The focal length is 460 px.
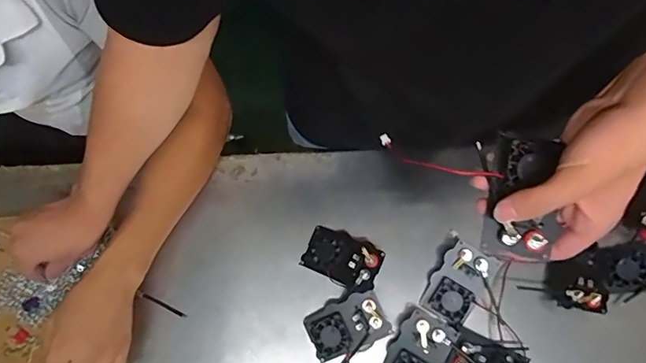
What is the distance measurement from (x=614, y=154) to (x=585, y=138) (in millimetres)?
20

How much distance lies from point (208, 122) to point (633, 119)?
417 millimetres

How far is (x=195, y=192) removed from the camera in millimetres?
547

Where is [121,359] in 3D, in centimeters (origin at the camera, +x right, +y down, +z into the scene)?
(-21.5, 18.9, 47.3)

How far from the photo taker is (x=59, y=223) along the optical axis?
46.2 cm

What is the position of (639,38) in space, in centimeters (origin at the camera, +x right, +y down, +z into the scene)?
(21.1, -9.5, 32.0)

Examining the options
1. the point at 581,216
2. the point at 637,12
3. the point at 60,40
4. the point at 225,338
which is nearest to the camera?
the point at 637,12

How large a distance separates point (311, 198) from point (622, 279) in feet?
1.223

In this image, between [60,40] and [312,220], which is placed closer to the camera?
[60,40]

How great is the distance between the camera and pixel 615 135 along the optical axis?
31.3cm

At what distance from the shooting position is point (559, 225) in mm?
362

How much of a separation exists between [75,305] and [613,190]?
488 mm

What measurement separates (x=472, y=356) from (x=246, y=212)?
308 millimetres

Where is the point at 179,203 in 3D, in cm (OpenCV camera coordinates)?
(-17.1, 2.6, 53.1)

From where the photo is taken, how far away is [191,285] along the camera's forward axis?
1.793 feet

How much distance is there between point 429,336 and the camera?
0.507m

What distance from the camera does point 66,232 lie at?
0.467m

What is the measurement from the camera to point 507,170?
359 mm

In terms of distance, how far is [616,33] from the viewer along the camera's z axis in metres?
0.321

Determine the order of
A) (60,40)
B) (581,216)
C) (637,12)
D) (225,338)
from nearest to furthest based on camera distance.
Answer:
(637,12) → (581,216) → (60,40) → (225,338)

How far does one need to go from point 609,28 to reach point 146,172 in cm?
44.5

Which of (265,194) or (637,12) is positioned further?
(265,194)

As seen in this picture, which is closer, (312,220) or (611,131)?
(611,131)
